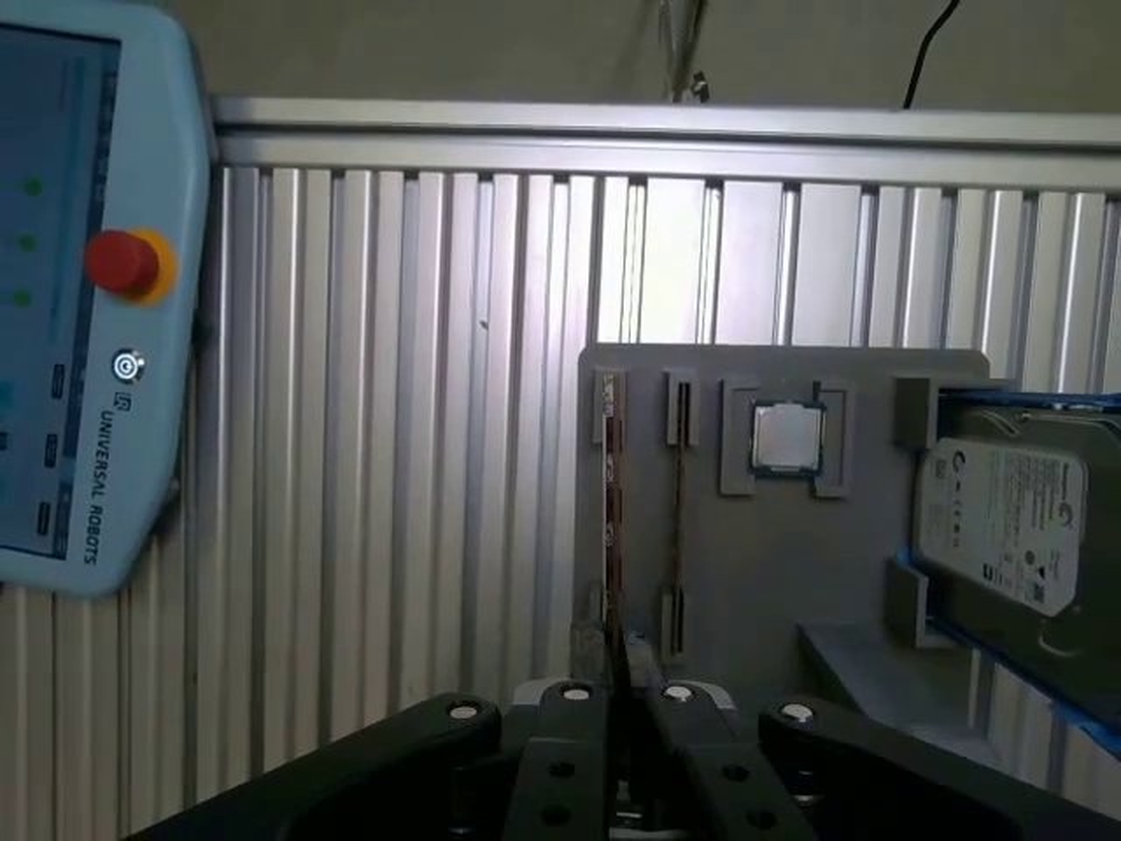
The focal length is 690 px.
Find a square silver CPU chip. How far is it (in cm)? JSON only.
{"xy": [787, 440], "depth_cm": 34.0}
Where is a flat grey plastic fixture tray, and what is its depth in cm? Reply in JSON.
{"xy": [736, 580], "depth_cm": 35.7}
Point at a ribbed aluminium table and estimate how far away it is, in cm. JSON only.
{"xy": [405, 440], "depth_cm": 37.1}
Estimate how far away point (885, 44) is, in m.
0.388
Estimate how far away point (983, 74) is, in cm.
35.2
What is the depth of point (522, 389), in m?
0.364
